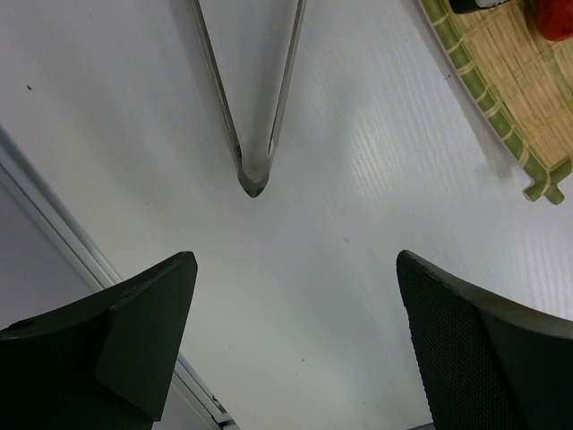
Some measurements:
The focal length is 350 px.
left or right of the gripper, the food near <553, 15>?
Right
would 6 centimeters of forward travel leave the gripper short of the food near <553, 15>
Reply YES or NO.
YES
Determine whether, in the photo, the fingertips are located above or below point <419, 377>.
Above
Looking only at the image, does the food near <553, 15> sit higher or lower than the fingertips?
Higher
